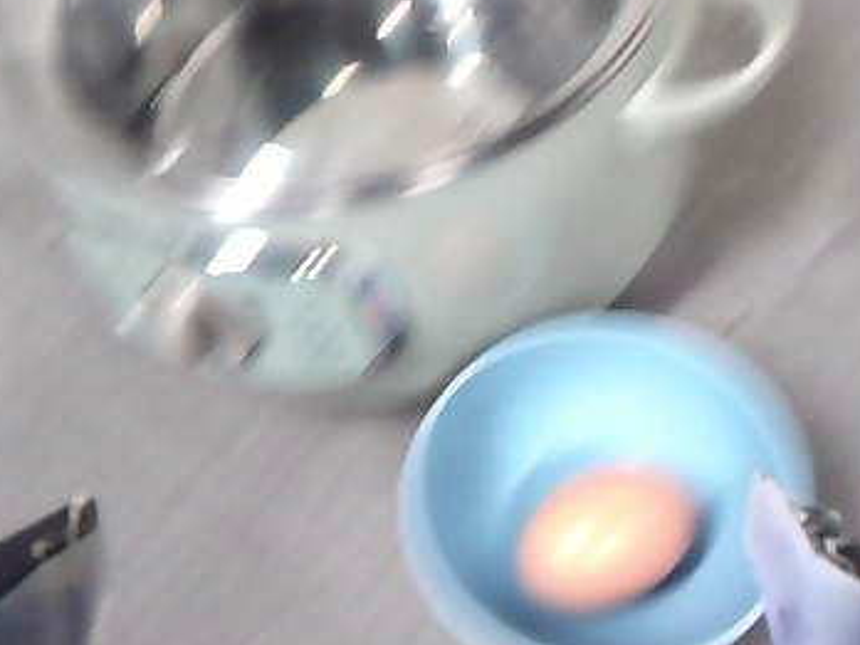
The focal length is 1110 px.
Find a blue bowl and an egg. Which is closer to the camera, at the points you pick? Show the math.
Blue bowl: at (579, 391), depth ≈ 39.0 cm
Egg: at (611, 527), depth ≈ 34.9 cm
Comparison: 34.9 < 39.0
Answer: egg
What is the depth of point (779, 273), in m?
0.440
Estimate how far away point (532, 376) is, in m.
0.383
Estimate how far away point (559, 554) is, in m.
0.352
